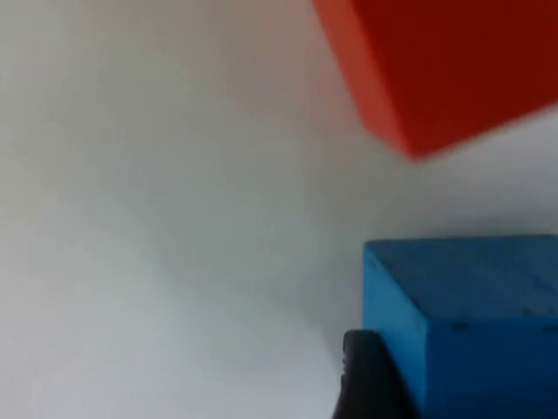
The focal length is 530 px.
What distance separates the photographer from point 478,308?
0.278 ft

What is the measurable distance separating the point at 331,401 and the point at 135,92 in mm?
91

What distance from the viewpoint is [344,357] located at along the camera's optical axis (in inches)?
3.90

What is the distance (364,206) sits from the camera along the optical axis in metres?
0.128

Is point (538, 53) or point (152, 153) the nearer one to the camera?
point (538, 53)

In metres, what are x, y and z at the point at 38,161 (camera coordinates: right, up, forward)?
(-0.056, 0.013, 0.125)

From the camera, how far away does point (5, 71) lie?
119mm

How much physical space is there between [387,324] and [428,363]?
2.2 centimetres

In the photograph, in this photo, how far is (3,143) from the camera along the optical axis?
0.124 metres

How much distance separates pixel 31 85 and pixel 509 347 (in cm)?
11.0

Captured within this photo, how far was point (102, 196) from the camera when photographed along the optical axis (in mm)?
127

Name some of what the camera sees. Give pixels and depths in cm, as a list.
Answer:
- red cube (453, 61): 7.2 cm

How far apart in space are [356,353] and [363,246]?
0.035m

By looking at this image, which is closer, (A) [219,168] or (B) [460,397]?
(B) [460,397]

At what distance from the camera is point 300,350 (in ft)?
0.453

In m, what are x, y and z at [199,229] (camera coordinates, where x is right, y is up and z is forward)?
(-0.020, -0.002, 0.129)

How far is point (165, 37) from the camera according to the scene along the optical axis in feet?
0.385
